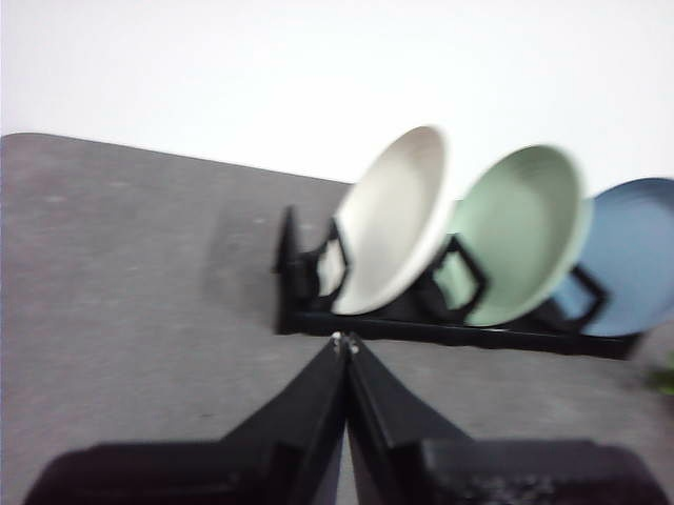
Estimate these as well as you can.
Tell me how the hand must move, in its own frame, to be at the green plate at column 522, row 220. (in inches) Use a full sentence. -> The fingertips will meet the green plate at column 522, row 220 after a gripper-frame move of 7.6 in to the right, 3.0 in down and 15.1 in forward.
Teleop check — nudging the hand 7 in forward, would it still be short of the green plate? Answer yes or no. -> yes
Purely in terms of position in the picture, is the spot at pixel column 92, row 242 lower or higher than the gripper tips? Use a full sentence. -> The spot at pixel column 92, row 242 is higher in the picture.
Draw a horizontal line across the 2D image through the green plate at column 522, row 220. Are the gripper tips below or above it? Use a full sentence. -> The gripper tips appear below the green plate at column 522, row 220 in the 2D image.
